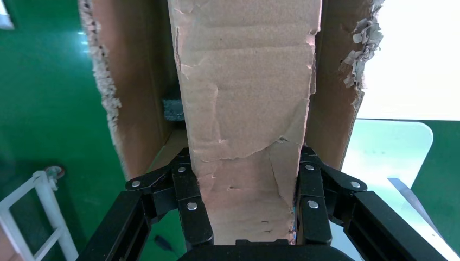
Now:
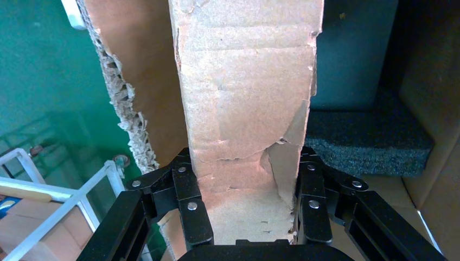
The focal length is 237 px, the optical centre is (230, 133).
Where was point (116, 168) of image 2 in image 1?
[47, 179]
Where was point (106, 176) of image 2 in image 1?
[33, 189]
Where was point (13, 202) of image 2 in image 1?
out of view
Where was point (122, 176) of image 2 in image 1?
[54, 188]
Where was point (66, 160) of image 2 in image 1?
out of view
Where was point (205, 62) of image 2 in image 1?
moved
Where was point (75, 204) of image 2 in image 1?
out of view
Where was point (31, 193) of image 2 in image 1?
out of view
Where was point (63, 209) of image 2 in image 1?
out of view
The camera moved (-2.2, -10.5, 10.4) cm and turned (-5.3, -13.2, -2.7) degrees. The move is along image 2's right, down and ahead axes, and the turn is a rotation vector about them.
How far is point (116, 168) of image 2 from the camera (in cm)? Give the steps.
In image 1: (47, 179)
Lens distortion: small
Without the rotation = (47, 179) rotated by (5.3, 13.2, 2.7) degrees = (122, 146)
Disparity in y = 146 - 168 = -22 px
Pixels from centre = 146 - 133 = 13 px
Depth = (focal length × move down - pixels from centre × move ahead) / disparity = (237 × (-10.5) - 13 × 10.4) / (-22) = (-2488.5 - 135.2) / (-22) = -2623.7 / (-22) = 119.3 cm
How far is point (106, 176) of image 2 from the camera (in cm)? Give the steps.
In image 1: (33, 189)
Lens distortion: small
Without the rotation = (33, 189) rotated by (5.3, 13.2, 2.7) degrees = (112, 153)
Disparity in y = 153 - 176 = -23 px
Pixels from centre = 153 - 133 = 20 px
Depth = (focal length × move down - pixels from centre × move ahead) / disparity = (237 × (-10.5) - 20 × 10.4) / (-23) = (-2488.5 - 208) / (-23) = -2696.5 / (-23) = 117.2 cm
